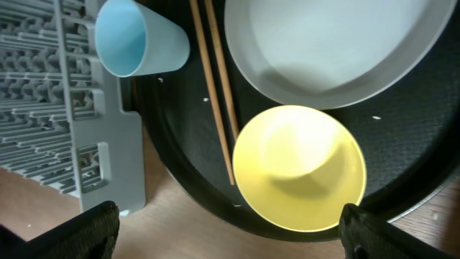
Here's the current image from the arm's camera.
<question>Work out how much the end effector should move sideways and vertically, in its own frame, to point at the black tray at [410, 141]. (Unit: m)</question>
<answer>0.162 m right; 0.025 m down</answer>
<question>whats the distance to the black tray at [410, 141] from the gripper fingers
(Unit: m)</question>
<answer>Roughly 0.199 m</answer>
